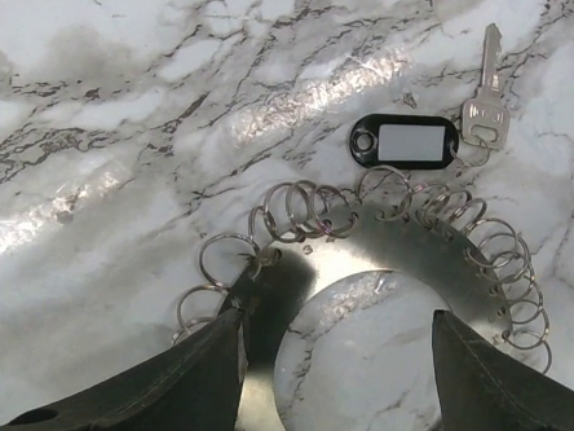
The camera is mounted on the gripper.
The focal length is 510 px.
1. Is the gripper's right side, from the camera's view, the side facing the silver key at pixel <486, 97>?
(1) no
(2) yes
(2)
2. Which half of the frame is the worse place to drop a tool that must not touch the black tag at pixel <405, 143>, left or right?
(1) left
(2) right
(2)
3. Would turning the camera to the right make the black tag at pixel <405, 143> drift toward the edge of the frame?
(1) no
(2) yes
(1)
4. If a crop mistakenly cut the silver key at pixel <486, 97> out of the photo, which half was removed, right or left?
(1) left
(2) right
(2)
